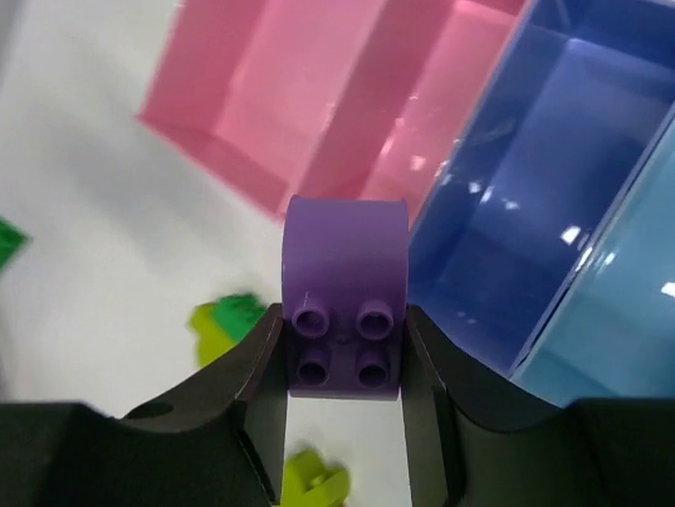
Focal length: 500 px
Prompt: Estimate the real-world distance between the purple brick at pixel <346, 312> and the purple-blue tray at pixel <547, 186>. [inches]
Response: approximately 7.5in

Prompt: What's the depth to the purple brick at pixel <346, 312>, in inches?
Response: approximately 4.9in

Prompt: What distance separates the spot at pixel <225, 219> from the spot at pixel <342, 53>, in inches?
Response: approximately 6.2in

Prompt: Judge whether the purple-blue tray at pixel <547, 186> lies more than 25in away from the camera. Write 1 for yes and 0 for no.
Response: 0

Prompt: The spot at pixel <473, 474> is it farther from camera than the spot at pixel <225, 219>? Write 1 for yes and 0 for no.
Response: 0

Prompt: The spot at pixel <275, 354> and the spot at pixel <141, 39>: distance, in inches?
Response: approximately 17.8in

